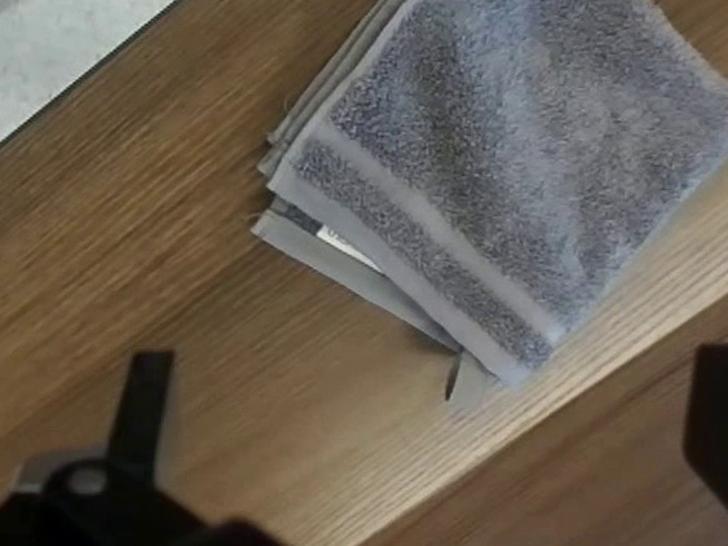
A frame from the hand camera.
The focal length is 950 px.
> From the camera, how far is the towel near (524, 106)? A rough figure will do.
About 437 mm
> Between the spot at pixel (4, 300) and the towel near (524, 106), how far is it? A rough figure will do.
About 257 mm
> depth from camera for the spot at pixel (702, 375)
A rough figure will do.
About 164 mm
> i need the depth for the spot at pixel (511, 375)
A rough figure will do.
About 473 mm
> 220 mm — is the spot at pixel (127, 241) closer than that to the camera?
Nope
